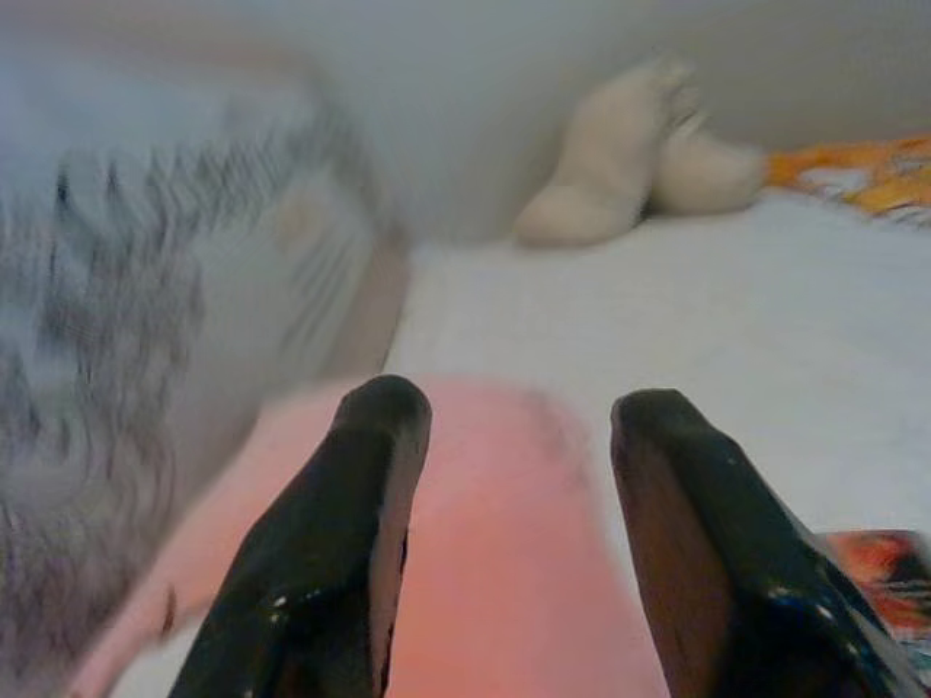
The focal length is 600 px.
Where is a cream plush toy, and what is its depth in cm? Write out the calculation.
Location: (637, 146)
Opposite edges: (613, 81), (643, 208)
Apparent span = sqrt((643 - 613)**2 + (208 - 81)**2) = 130 px
Physical span ~ 23.5 cm
Distance from the camera = focal length * physical span / apparent span = 600 * 23.5 / 130 = 108.5 cm
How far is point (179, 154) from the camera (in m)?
0.504
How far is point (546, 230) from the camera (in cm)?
105.3
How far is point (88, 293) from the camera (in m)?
0.355
